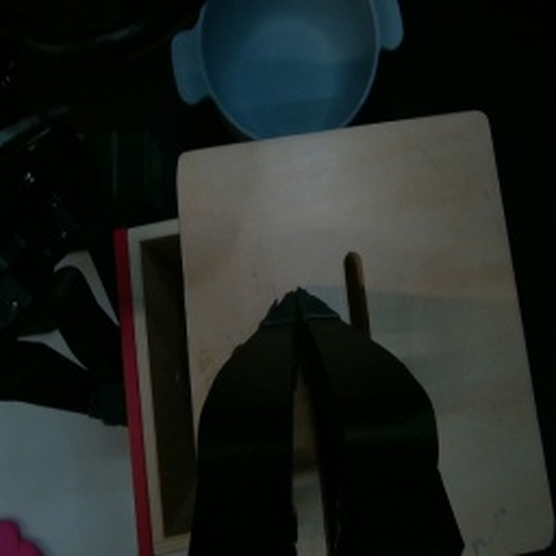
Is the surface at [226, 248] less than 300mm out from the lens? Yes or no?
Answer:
Yes.
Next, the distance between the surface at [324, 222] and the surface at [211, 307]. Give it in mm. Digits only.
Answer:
50
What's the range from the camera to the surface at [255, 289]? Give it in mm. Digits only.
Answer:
132
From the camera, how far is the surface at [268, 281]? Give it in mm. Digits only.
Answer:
132
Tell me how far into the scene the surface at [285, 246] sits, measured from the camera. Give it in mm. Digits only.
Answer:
134
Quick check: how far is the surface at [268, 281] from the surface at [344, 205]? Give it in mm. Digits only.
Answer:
37
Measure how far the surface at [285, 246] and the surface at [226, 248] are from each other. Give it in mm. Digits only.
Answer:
23
